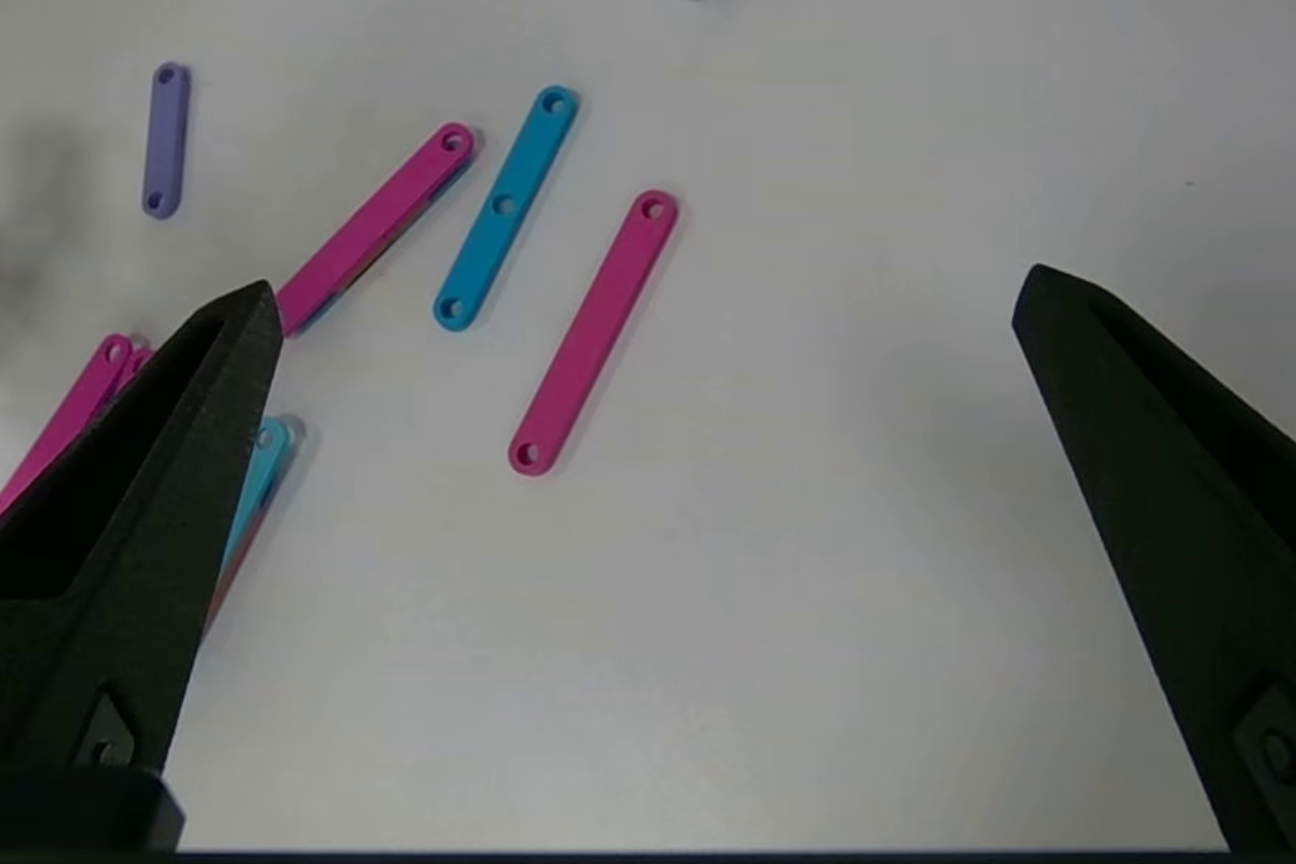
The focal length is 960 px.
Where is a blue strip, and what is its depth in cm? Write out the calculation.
Location: (550, 115)
Edges: (446, 326), (565, 88)
Size in pixels = √((565 - 446)² + (326 - 88)²) = 266 px
Physical size ≈ 11.9 cm
Distance from the camera = focal length · physical size / size in pixels = 960 · 11.9 / 266 = 42.9 cm
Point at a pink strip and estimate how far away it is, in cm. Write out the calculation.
Location: (649, 223)
Edges: (522, 474), (664, 193)
Size in pixels = √((664 - 522)² + (474 - 193)²) = 315 px
Physical size ≈ 13.0 cm
Distance from the camera = focal length · physical size / size in pixels = 960 · 13.0 / 315 = 39.6 cm
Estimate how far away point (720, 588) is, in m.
0.357
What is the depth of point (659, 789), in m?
0.345
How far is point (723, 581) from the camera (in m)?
0.358
